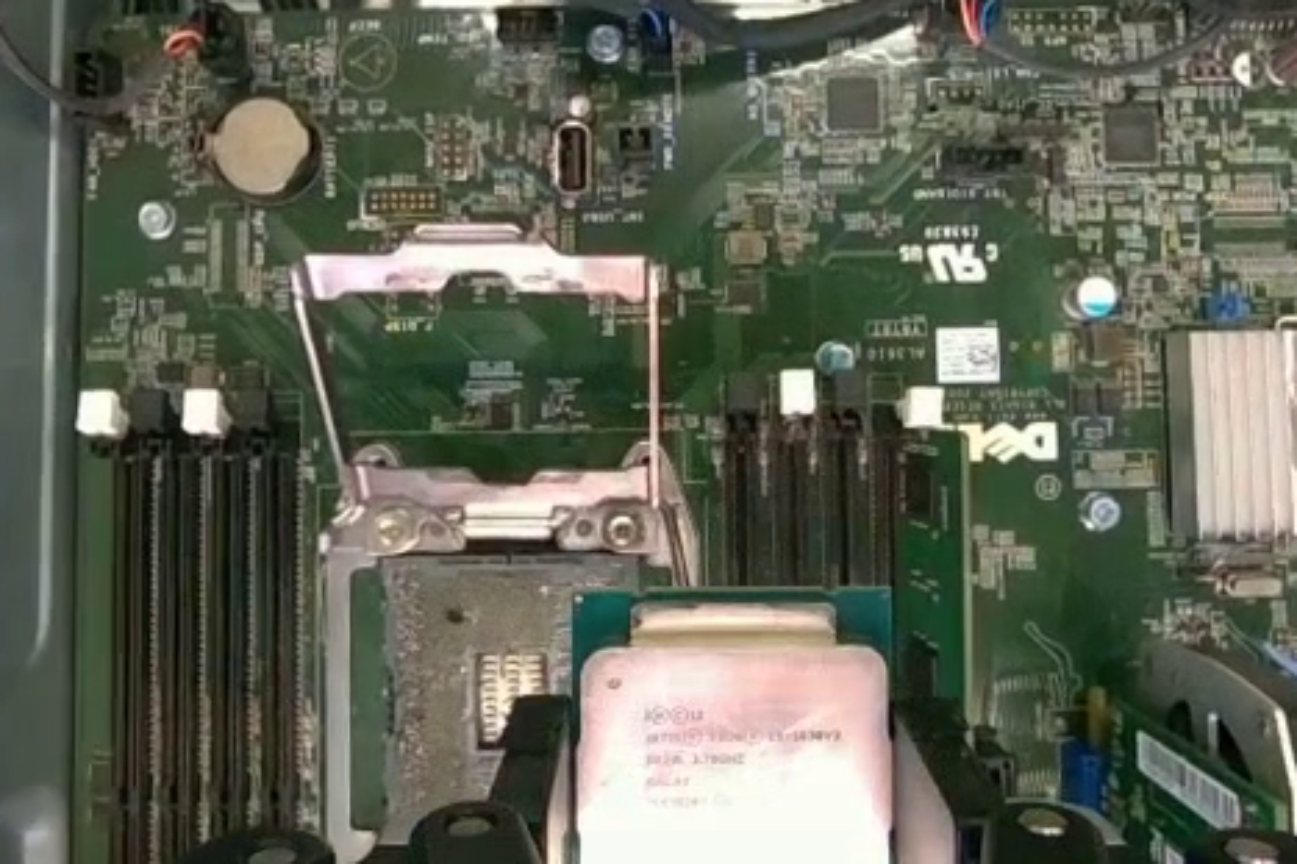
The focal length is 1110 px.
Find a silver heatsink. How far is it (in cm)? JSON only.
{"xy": [1292, 420], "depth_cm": 21.7}
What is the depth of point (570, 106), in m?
0.220
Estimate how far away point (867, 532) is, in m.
0.221
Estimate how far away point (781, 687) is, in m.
0.153
